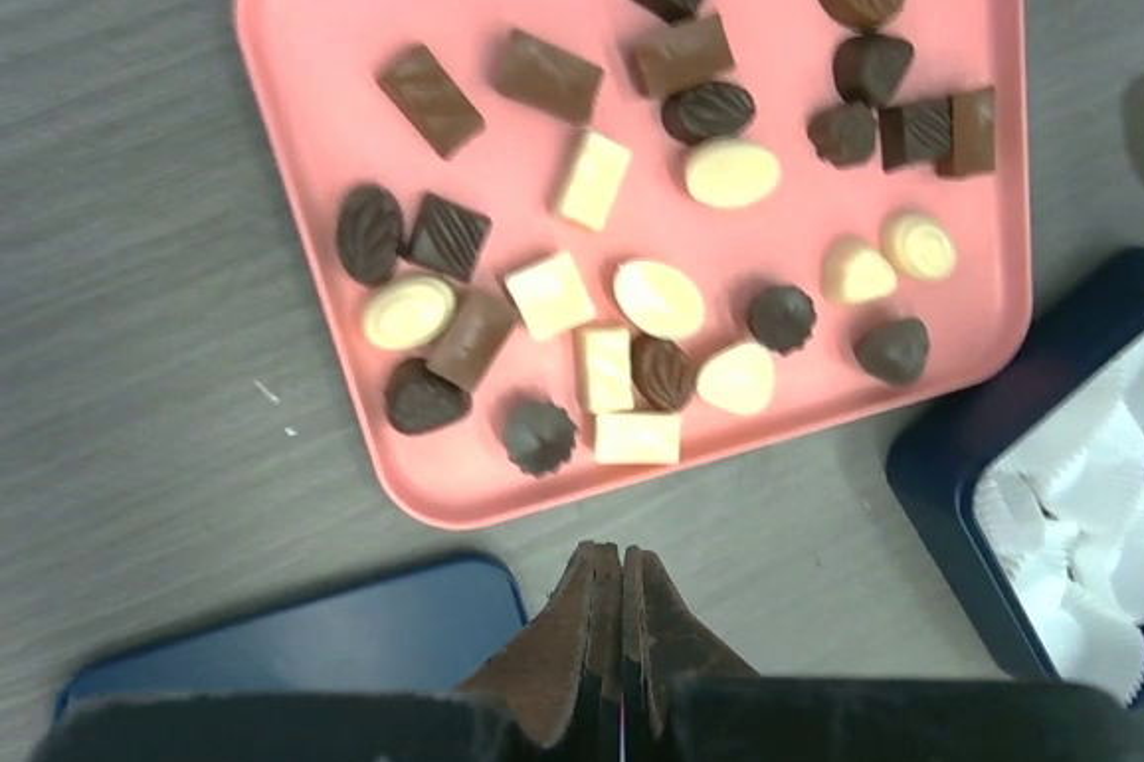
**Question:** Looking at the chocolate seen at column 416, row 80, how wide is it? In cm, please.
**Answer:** 2.1 cm

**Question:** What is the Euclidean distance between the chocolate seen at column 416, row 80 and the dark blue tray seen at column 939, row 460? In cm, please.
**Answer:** 26.2 cm

